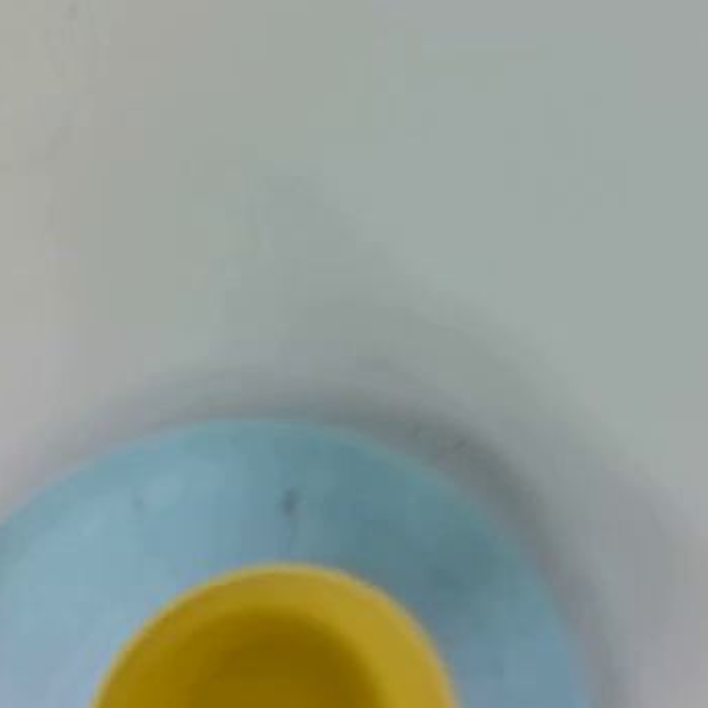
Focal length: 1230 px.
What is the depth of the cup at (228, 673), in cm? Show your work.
True size ≈ 8.7 cm
Endpoints: (107, 673), (445, 673)
Size in the image = 445 - 107 = 338 px
Distance = focal length * true size / size in the image = 1230 * 8.7 / 338 = 31.7 cm
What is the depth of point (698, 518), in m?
0.356
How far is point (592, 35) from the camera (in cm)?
38.3
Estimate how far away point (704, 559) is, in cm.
35.2
